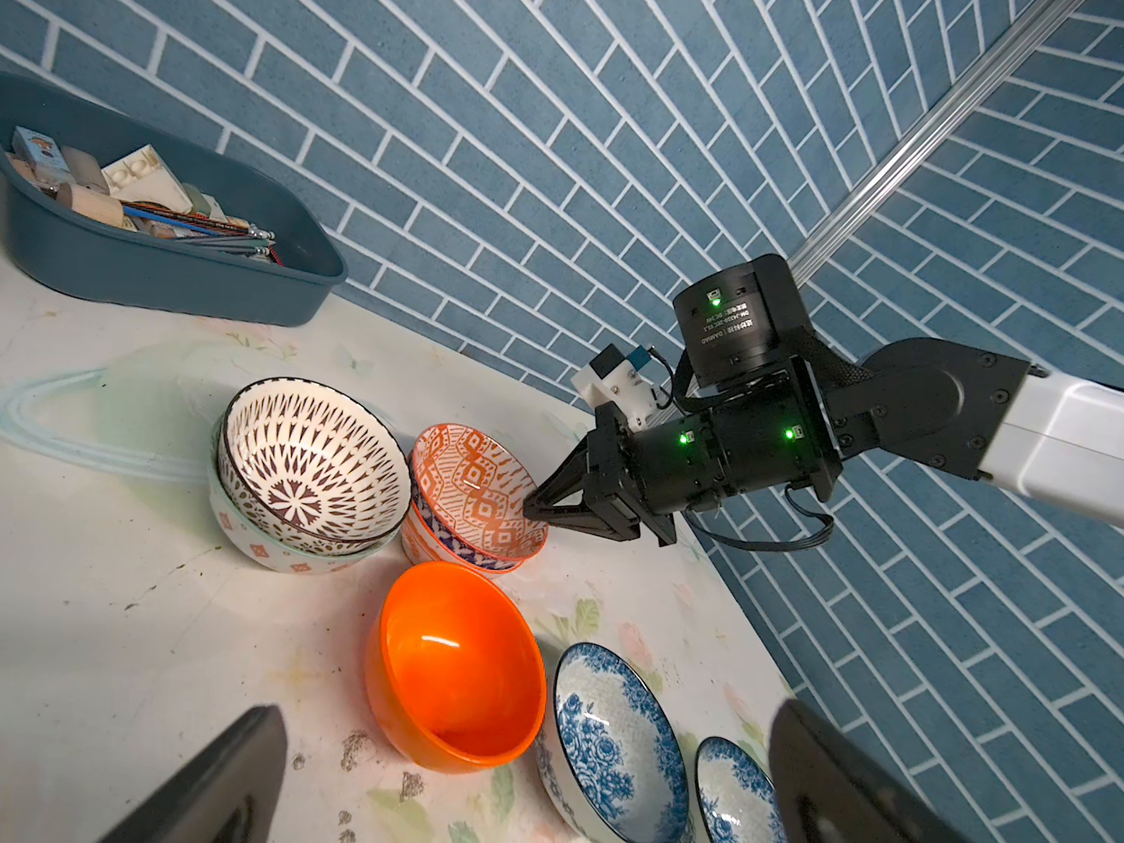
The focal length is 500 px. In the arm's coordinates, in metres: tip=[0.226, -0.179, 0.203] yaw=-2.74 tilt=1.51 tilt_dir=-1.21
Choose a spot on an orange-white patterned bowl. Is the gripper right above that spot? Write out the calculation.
Orange-white patterned bowl: pixel (472, 489)
Going straight down, the gripper lands: below the picture
Error right in the picture ≈ 0.064 m
Error up in the picture ≈ 0.264 m
Picture right, in the arm's axes = (cos(yaw), sin(yaw)) = (cos(-2.74), sin(-2.74)) = (-0.920, -0.391)
Picture up, in the arm's axes = (-sin(yaw), cos(yaw)) = (0.391, -0.920)
Move = error right × picture right + error up × picture up = 0.064 × (-0.920, -0.391) + 0.264 × (0.391, -0.920) = (0.044, -0.268) m
Target = tip + move = (0.226, -0.179) + (0.044, -0.268) = (0.270, -0.447) m
Length of the move = √(0.044² + (-0.268)²) = 0.272 m
Lined up (within 0.02 m)? 0.272 ≥ 0.02, so no
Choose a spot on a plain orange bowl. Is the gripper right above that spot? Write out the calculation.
Plain orange bowl: pixel (457, 663)
Going straight down, the gripper lands: below the picture
Error right in the picture ≈ 0.088 m
Error up in the picture ≈ 0.146 m
Picture right, in the arm's axes = (cos(yaw), sin(yaw)) = (cos(-2.74), sin(-2.74)) = (-0.920, -0.391)
Picture up, in the arm's axes = (-sin(yaw), cos(yaw)) = (0.391, -0.920)
Move = error right × picture right + error up × picture up = 0.088 × (-0.920, -0.391) + 0.146 × (0.391, -0.920) = (-0.024, -0.169) m
Target = tip + move = (0.226, -0.179) + (-0.024, -0.169) = (0.202, -0.348) m
Length of the move = √((-0.024)² + (-0.169)²) = 0.171 m
Lined up (within 0.02 m)? 0.171 ≥ 0.02, so no
